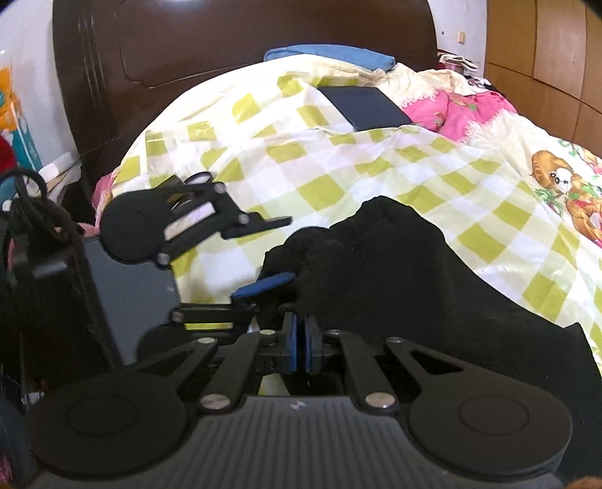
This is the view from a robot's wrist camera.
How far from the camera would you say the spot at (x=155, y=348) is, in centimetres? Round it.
The spot at (x=155, y=348) sits about 16 cm away.
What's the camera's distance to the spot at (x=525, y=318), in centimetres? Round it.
Somewhere near 19 cm.
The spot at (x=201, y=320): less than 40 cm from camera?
Yes
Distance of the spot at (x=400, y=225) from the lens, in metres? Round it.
Its depth is about 0.26 m.
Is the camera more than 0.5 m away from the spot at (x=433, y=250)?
No
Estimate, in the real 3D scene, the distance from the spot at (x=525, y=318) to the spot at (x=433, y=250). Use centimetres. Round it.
I'd say 12 cm.
